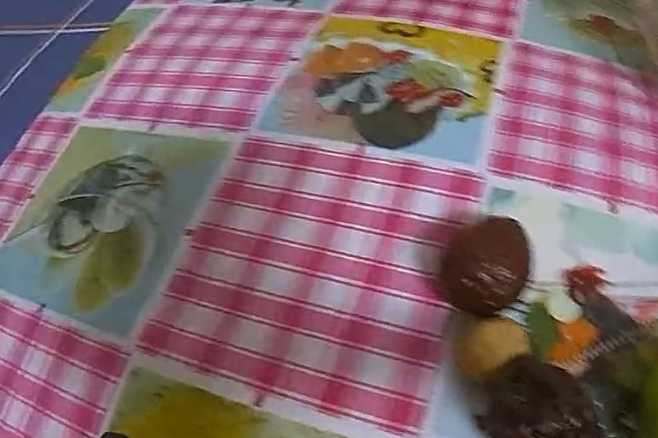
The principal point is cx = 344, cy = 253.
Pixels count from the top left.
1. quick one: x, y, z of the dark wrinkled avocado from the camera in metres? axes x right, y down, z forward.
(0.060, 0.048, 0.154)
